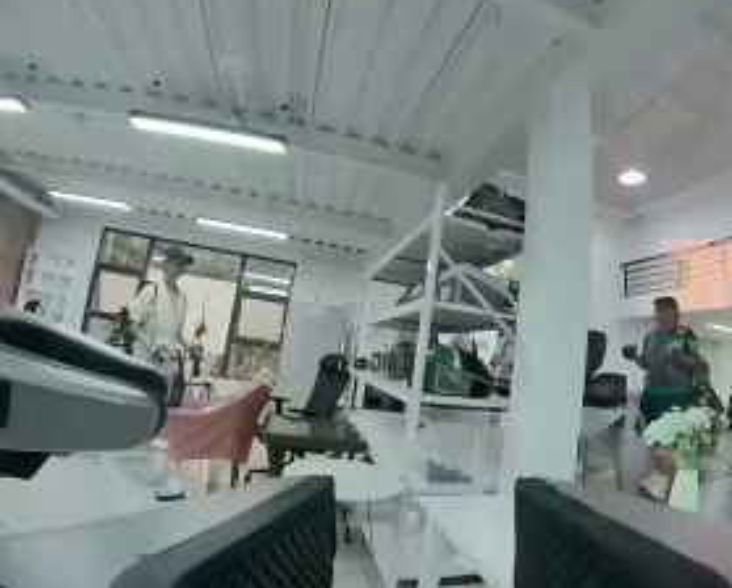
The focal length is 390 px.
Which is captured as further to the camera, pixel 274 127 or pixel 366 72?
pixel 274 127

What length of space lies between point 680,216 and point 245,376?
25.733ft

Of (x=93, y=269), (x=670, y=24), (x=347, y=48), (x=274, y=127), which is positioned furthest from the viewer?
(x=93, y=269)

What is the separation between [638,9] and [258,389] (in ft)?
10.232

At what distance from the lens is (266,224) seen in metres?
5.353

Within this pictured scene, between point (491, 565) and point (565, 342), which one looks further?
point (565, 342)

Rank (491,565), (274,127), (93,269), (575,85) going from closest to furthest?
1. (491,565)
2. (575,85)
3. (274,127)
4. (93,269)

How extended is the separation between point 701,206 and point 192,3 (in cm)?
753.6

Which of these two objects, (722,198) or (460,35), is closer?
(460,35)

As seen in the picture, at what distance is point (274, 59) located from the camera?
236.4 cm

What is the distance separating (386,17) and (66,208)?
6.423 metres

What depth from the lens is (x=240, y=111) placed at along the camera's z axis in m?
2.915

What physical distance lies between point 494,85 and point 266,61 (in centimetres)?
148.3

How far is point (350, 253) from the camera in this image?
5923 mm

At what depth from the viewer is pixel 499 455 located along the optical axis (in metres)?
1.800

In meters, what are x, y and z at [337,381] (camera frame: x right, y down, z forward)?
(-0.248, 0.732, 3.293)

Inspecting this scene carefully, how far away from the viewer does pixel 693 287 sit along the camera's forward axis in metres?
5.247

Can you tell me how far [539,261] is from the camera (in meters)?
1.651

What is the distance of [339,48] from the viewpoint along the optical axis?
2.175 m

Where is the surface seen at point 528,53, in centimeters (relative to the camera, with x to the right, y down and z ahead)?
(87.0, -134.4, 188.2)

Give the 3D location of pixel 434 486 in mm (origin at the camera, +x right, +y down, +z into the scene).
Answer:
(297, 891, 1706)

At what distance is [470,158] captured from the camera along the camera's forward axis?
2727 millimetres

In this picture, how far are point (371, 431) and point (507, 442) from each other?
111.3cm
